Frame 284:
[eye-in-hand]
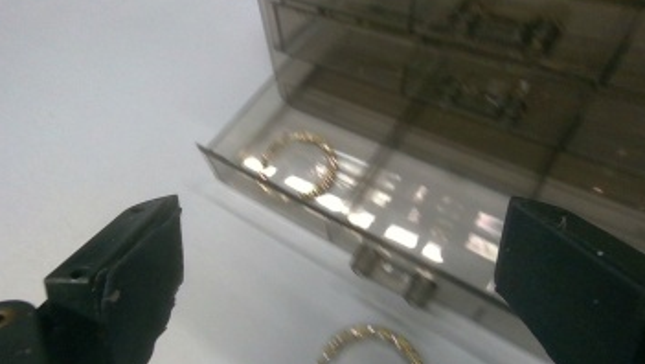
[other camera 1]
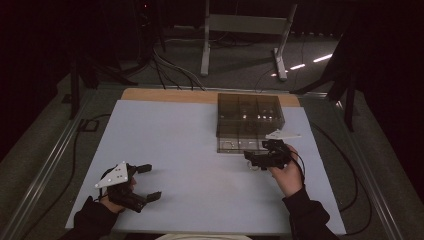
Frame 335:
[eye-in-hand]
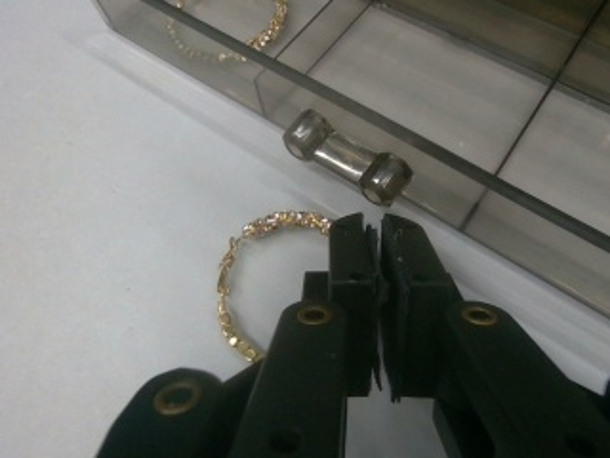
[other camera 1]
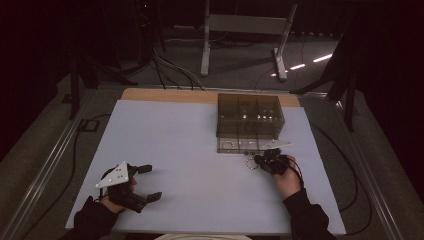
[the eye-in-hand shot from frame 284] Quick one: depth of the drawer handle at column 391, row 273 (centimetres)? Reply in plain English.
It's roughly 17.0 cm from the lens.
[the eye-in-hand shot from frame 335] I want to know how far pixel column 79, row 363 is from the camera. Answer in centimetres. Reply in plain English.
Approximately 11.0 cm.
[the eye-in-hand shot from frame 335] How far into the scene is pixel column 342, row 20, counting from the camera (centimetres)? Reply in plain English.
15.4 cm or so.
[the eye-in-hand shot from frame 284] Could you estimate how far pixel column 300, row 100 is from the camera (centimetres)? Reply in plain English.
Roughly 25.3 cm from the viewpoint.
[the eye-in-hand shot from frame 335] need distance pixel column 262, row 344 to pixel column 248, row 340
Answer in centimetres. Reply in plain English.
It comes to 0.4 cm.
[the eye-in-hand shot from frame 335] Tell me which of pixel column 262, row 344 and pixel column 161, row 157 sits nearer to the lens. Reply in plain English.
Pixel column 262, row 344 is closest.
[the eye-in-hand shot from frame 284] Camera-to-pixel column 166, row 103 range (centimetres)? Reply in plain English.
It's 26.9 cm away.
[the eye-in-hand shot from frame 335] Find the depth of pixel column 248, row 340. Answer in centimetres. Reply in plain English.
I'd say 10.9 cm.
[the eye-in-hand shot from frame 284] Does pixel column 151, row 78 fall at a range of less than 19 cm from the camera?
nope
